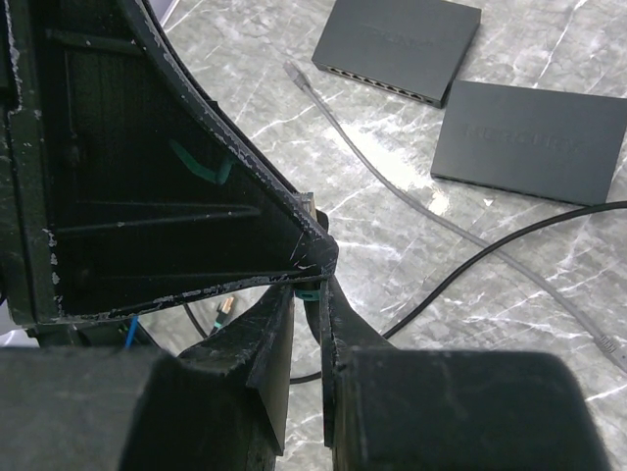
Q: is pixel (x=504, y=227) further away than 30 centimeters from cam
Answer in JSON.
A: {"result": true}
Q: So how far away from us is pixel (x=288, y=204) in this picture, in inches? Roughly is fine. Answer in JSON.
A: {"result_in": 4}
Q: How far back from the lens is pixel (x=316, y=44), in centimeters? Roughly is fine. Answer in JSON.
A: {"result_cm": 47}
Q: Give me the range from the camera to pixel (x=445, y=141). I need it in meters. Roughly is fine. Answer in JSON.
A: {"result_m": 0.40}
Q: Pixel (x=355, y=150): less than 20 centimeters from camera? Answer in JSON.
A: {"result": false}
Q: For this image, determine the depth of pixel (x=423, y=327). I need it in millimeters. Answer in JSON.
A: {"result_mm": 417}
